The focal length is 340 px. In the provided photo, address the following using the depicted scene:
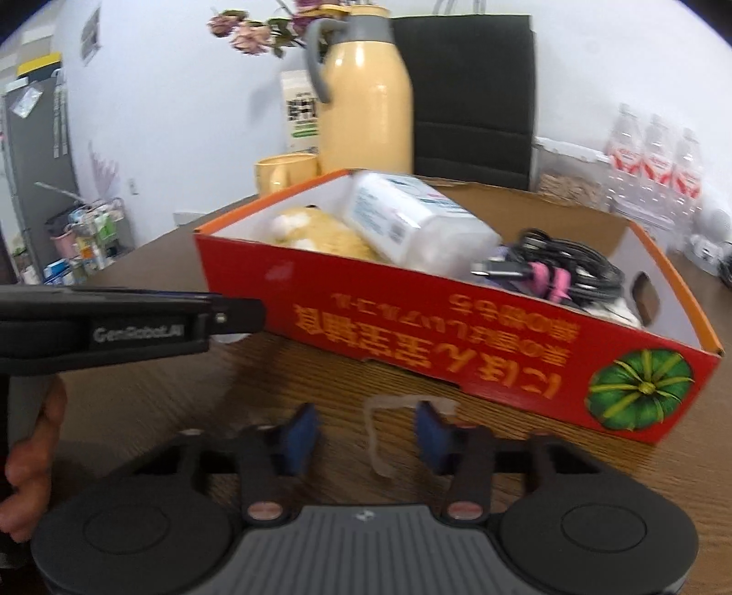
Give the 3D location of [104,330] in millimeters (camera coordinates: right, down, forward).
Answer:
(-76, 0, 77)

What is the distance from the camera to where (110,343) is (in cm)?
7.9

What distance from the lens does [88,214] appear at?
120.6 cm

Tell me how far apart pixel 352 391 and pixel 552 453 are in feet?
0.413

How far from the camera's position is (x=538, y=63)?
1.286 feet

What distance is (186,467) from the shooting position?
0.066 metres

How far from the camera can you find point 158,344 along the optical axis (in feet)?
0.317

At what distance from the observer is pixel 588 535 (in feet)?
0.137

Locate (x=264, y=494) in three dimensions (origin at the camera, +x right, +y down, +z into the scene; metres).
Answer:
(-0.021, 0.033, 0.061)

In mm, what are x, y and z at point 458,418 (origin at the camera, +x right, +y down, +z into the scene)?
(48, 46, 169)

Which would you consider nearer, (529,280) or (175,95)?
(529,280)

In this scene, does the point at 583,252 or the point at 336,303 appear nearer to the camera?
the point at 336,303

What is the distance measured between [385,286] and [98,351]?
4.89 inches

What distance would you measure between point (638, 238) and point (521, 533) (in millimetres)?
309

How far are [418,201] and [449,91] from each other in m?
0.400

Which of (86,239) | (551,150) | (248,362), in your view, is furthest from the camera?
(86,239)

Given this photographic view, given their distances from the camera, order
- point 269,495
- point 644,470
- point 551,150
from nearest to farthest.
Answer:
point 269,495 → point 644,470 → point 551,150

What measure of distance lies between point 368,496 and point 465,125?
0.516 m

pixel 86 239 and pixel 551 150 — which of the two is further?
pixel 86 239

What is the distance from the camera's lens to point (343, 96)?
0.368 meters

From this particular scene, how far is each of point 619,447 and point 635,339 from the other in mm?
70

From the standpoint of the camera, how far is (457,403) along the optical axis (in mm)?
176

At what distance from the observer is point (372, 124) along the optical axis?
1.279ft
